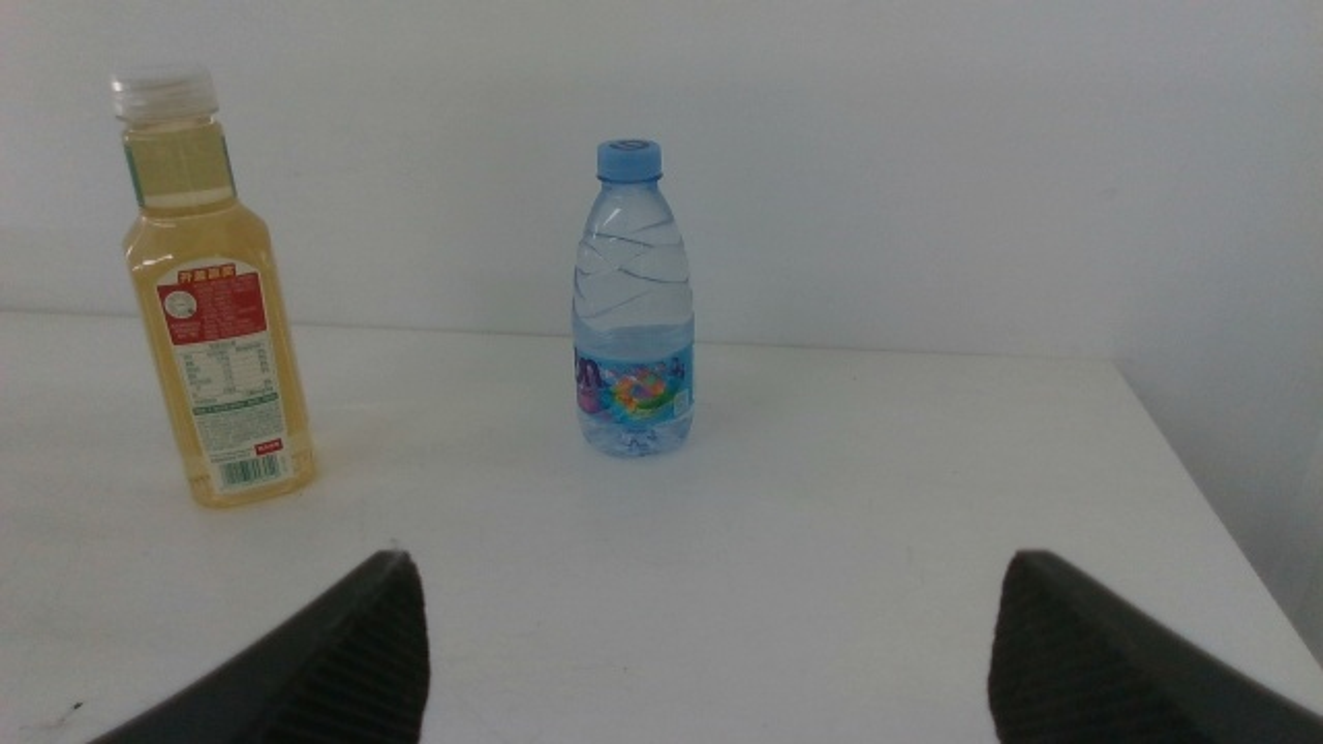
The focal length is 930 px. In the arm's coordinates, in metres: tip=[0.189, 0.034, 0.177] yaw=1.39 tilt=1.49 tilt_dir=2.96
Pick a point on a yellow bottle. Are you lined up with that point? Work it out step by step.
Yellow bottle: at (213, 311)
Spot straight below the gripper: below the picture
Gap right in the picture ≈ -0.207 m
Gap up in the picture ≈ 0.297 m
Picture right, in the arm's axes = (cos(yaw), sin(yaw)) = (cos(1.39), sin(1.39)) = (0.180, 0.984)
Picture up, in the arm's axes = (-sin(yaw), cos(yaw)) = (-0.984, 0.180)
Move = gap right × picture right + gap up × picture up = -0.207 × (0.180, 0.984) + 0.297 × (-0.984, 0.180) = (-0.330, -0.150) m
Goal = tip + move = (0.189, 0.034) + (-0.330, -0.150) = (-0.141, -0.116) m
Length of the move = √((-0.330)² + (-0.150)²) = 0.362 m
Lined up (within 0.02 m)? 0.362 ≥ 0.02, so no
